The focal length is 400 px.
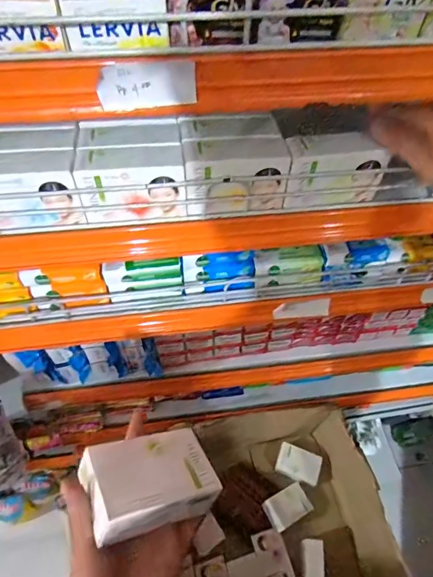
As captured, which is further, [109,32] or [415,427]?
[415,427]

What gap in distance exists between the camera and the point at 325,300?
1.737 ft

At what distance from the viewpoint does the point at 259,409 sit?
2.945 ft

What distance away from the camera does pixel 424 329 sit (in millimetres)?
706

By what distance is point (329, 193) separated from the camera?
38.4cm

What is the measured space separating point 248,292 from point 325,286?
0.102 meters

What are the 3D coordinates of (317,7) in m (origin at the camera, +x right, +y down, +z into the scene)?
(0.065, -0.180, 0.254)

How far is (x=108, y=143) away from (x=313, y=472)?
2.631ft

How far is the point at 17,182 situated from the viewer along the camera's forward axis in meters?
0.331

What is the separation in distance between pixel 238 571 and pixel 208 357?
454mm

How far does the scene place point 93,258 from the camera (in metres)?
0.432

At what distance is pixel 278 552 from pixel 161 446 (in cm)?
65.1

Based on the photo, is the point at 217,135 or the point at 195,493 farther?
the point at 217,135

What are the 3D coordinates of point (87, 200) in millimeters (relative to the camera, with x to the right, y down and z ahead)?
(-115, -78, 353)

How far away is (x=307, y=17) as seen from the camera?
0.260 metres

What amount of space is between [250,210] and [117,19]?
0.192 meters

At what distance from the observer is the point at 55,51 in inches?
9.97

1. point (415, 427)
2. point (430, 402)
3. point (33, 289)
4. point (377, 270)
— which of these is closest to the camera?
point (33, 289)

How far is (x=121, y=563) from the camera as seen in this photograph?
0.305m

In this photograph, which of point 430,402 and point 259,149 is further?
point 430,402

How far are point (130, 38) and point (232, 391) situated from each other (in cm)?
70.1

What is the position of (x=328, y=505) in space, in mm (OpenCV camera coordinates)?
(249, 484, 889)

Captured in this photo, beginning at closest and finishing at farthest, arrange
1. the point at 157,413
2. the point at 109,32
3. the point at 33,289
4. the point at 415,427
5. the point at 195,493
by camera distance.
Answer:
1. the point at 109,32
2. the point at 195,493
3. the point at 33,289
4. the point at 157,413
5. the point at 415,427
